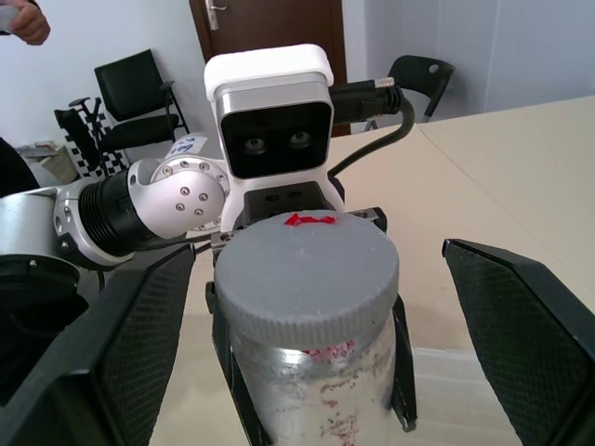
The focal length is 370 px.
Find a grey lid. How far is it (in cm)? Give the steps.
Position in the image: (309, 285)
Edges: (217, 290), (398, 269)
Apparent span = √((398 - 217)² + (290 - 269)²) = 182 px
True span ≈ 4.2 cm
Depth = focal length · true span / apparent span = 370 · 4.2 / 182 = 8.5 cm
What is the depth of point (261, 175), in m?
0.159
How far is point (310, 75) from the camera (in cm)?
12.9
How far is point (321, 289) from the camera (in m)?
0.078
